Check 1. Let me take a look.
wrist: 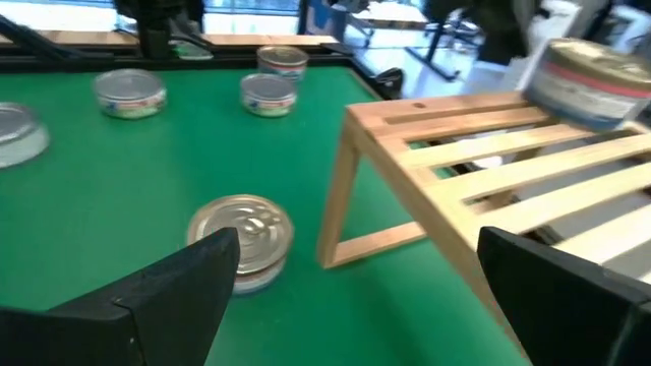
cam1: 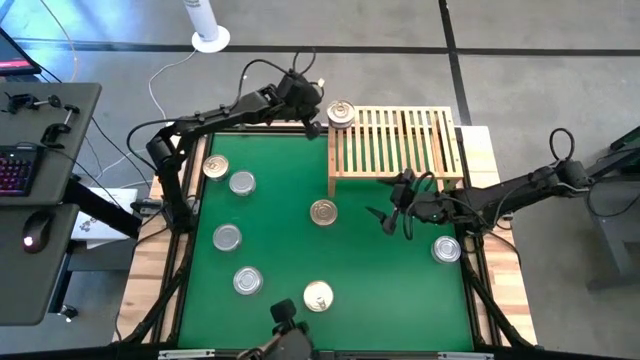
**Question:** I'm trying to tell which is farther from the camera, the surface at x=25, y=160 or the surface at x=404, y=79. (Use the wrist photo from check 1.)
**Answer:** surface at x=404, y=79

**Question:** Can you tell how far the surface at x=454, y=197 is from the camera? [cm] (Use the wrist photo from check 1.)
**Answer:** 16.3

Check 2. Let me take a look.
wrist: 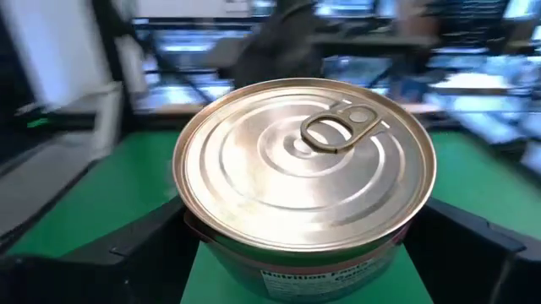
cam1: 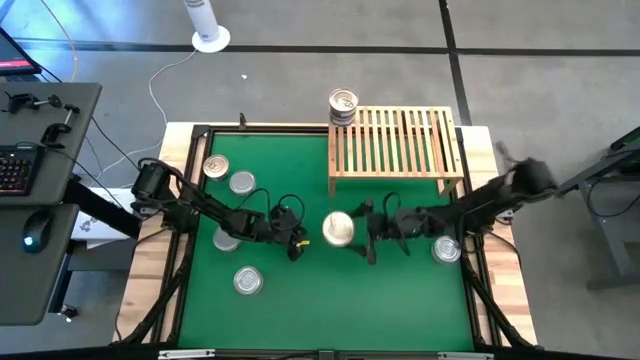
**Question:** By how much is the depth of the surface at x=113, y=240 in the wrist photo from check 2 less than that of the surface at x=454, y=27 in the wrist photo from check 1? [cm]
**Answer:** 367.5

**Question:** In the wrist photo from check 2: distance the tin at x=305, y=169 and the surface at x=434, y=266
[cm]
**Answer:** 4.8

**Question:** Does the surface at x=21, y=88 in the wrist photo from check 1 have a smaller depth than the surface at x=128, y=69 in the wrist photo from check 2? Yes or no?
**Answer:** yes

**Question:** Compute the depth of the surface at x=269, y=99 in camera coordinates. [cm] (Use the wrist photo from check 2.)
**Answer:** 11.1

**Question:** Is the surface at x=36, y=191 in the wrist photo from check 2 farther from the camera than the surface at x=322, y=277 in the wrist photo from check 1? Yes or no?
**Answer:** yes

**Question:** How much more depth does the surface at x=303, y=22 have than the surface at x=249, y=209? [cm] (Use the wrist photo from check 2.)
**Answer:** 24.4

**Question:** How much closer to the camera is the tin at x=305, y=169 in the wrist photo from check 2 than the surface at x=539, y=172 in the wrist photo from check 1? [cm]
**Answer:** 10.7

